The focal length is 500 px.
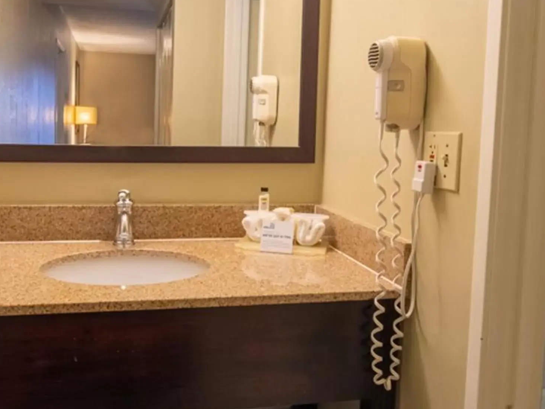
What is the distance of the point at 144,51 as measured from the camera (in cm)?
143

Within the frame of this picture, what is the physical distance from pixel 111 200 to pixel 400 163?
0.84 m

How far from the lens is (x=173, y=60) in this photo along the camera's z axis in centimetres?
146

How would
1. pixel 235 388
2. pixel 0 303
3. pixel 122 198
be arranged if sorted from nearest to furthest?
pixel 0 303 < pixel 235 388 < pixel 122 198

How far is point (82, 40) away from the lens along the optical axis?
139cm

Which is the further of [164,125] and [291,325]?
[164,125]

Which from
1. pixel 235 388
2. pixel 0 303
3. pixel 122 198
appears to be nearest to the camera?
pixel 0 303

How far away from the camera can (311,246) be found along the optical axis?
4.76 feet

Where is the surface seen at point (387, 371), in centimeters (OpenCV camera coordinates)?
(25, 37, 121)

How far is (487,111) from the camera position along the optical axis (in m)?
0.88

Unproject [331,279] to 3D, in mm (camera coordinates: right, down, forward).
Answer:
(133, 170, 1216)

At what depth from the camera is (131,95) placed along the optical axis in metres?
1.44

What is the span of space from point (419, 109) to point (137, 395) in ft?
2.73

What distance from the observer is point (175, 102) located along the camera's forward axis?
1.48m

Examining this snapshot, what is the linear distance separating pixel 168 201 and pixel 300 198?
1.40 feet

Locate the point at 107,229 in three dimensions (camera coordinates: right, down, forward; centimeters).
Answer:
(-49, 7, 146)

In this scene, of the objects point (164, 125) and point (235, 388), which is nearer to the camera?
point (235, 388)

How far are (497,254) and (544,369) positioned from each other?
1.32ft

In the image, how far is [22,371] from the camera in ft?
3.19

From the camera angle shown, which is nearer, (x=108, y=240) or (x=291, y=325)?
(x=291, y=325)

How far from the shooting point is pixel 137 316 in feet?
3.34

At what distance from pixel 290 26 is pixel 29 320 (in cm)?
112

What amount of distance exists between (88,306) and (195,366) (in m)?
0.26
